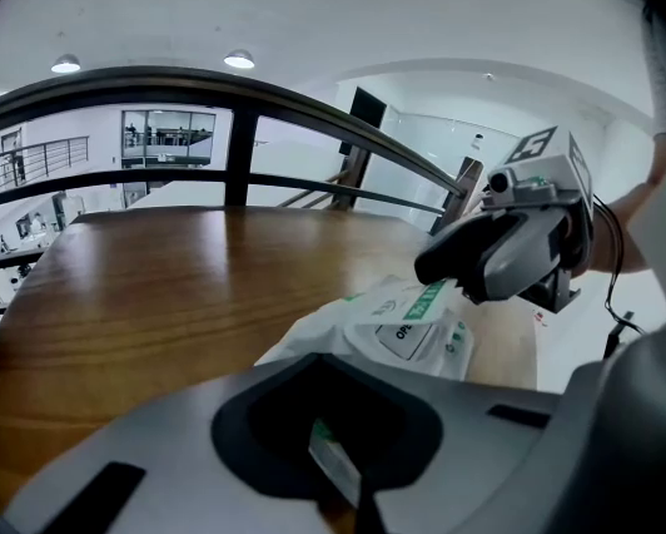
Along the camera's viewing axis, the spot at 308,182 is 0.564 meters out.
Along the camera's viewing axis, the spot at 338,89 is 2.454 meters out.
Along the camera's viewing axis, the spot at 301,311 is 0.191 meters out.
Along the camera's viewing axis, the spot at 159,159 is 4.099 meters out.
